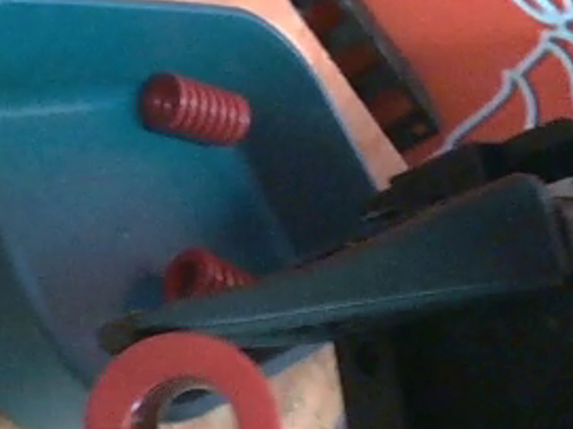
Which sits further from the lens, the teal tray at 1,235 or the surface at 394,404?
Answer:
teal tray at 1,235
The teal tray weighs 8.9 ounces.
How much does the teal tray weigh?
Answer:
The teal tray weighs 8.9 ounces.
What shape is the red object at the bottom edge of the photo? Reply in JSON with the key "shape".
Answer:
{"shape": "ring"}
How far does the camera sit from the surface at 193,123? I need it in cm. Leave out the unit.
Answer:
41.9
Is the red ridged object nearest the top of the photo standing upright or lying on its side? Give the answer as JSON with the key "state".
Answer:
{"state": "lying on its side"}
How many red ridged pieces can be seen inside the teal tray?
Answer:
Two pieces
